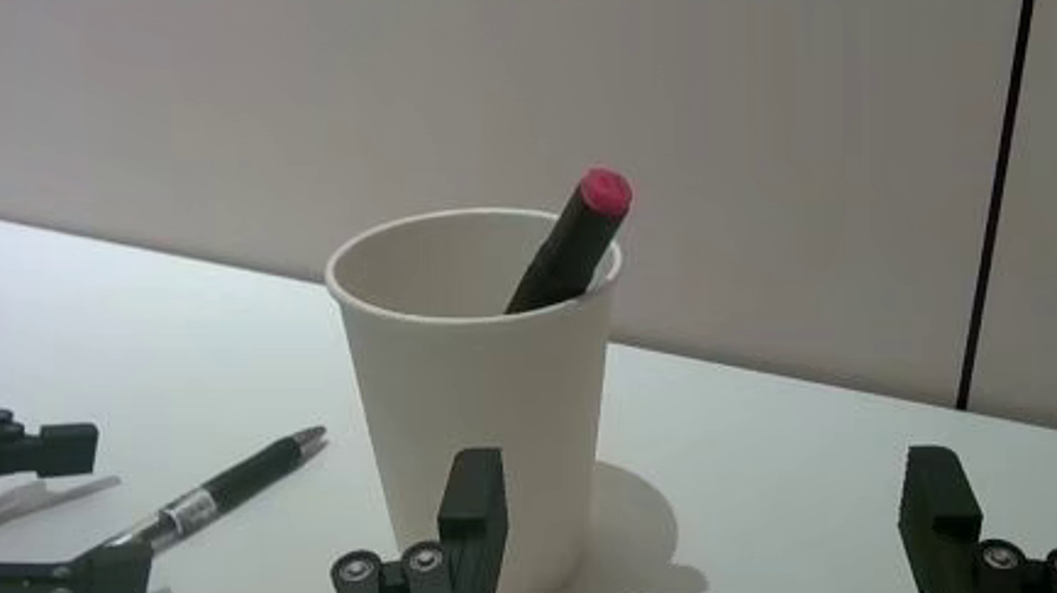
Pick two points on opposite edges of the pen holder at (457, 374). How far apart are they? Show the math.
True size ≈ 7.3 cm
Opposite edges: (360, 392), (597, 421)
Apparent size = √((597 − 360)² + (421 − 392)²) = 239 px
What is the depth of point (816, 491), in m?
0.375
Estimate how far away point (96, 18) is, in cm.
53.3
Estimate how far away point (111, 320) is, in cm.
49.7
